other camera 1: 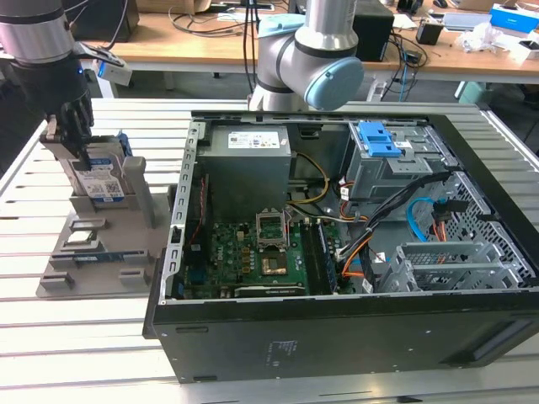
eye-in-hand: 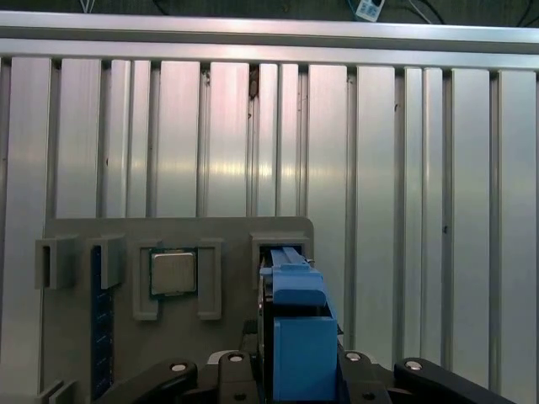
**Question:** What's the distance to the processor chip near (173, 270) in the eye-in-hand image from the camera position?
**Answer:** 24.8 cm

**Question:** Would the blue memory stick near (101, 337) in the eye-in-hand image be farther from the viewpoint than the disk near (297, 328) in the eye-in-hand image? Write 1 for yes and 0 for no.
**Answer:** 1

